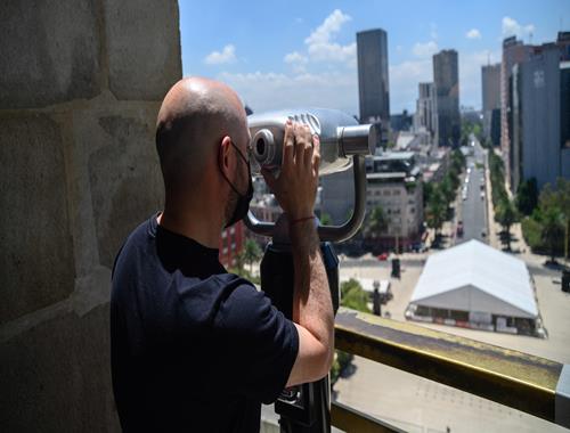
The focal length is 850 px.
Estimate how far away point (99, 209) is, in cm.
161.2
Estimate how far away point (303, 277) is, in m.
1.352
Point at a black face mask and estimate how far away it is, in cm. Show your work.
Location: (241, 197)
Endpoints: (233, 141), (238, 220)
Size in pixels = √((238 - 233)² + (220 - 141)²) = 79 px
Real size ≈ 13.0 cm
Depth = focal length · real size / size in pixels = 850 · 13.0 / 79 = 139.9 cm
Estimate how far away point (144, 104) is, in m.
1.728
